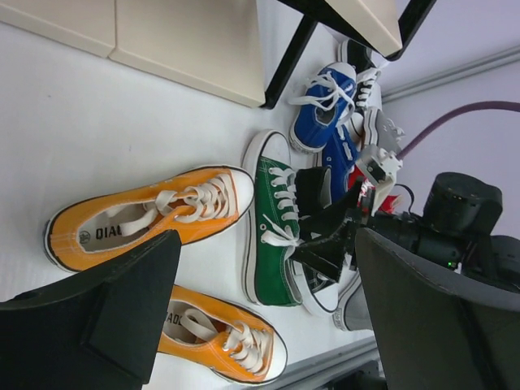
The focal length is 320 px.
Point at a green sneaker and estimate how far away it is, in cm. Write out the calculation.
Pixel: (273, 231)
Edges: (266, 131), (272, 305)
Size in the image = √((272 − 266)² + (305 − 131)²) = 174 px
Real size ≈ 24.7 cm
Depth = focal length × real size ÷ size in the image = 320 × 24.7 ÷ 174 = 45.4 cm
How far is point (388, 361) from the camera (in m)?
0.107
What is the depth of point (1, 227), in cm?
25.5
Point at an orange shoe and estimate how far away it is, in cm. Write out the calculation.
Pixel: (197, 203)
Edges: (45, 248), (253, 189)
Size in the image = √((253 − 45)² + (248 − 189)²) = 216 px
Real size ≈ 23.6 cm
Depth = focal length × real size ÷ size in the image = 320 × 23.6 ÷ 216 = 35.0 cm
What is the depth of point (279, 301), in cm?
41.7
